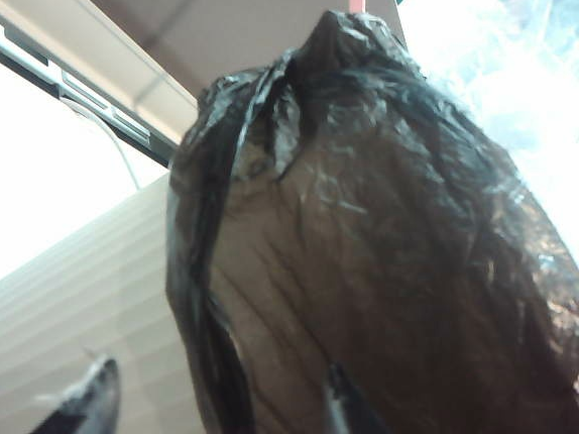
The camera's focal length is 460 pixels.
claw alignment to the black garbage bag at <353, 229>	Right by 31 mm; up by 16 mm
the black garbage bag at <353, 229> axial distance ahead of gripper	32 mm
